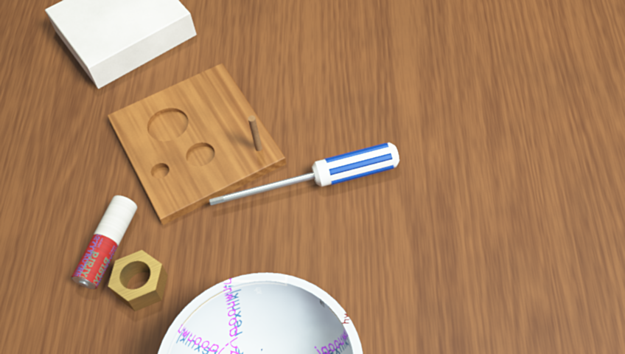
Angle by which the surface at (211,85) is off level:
0°
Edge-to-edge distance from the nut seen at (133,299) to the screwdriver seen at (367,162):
2 inches
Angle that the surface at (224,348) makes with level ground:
53°
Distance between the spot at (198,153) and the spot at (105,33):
5 inches
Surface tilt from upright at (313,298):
10°
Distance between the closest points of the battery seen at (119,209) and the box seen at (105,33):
5 inches
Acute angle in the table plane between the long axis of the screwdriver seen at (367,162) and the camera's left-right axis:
15°
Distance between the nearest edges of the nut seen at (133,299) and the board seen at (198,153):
1 inch
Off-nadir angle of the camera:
34°
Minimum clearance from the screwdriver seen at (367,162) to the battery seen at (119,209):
2 inches
